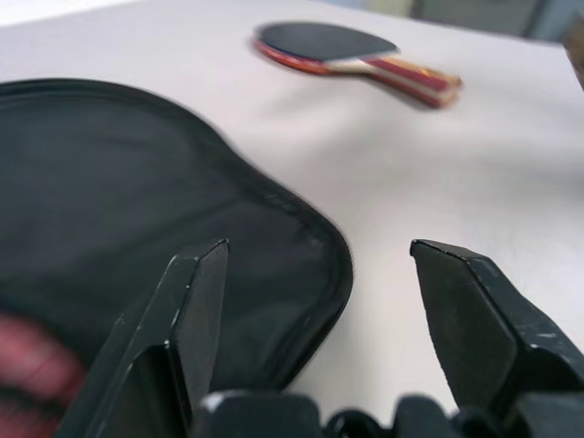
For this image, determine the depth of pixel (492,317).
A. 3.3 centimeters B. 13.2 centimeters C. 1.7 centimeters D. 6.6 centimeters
D
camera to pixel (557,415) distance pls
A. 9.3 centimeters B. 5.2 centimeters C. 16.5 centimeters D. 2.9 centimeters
B
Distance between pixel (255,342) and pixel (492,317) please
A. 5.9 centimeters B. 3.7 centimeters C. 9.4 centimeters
C
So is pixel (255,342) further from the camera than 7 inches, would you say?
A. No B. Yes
A
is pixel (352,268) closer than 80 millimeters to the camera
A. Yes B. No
B
